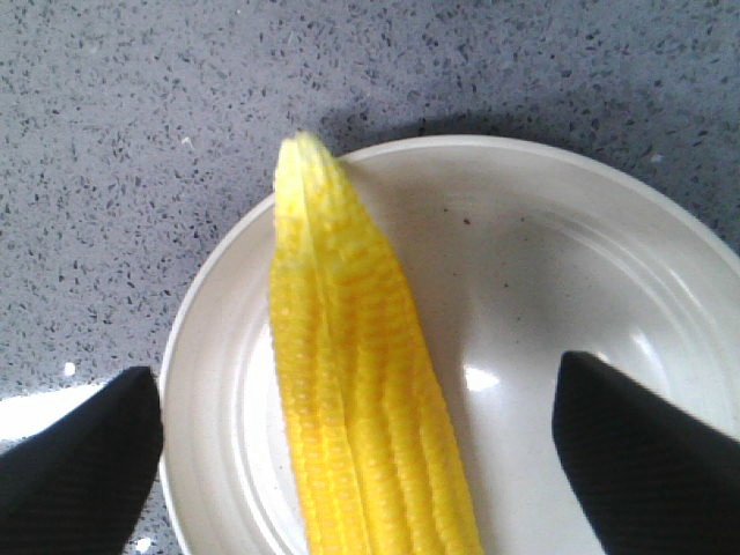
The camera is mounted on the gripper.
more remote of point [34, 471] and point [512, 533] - Point [512, 533]
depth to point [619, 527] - 9.7 centimetres
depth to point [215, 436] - 20.9 centimetres
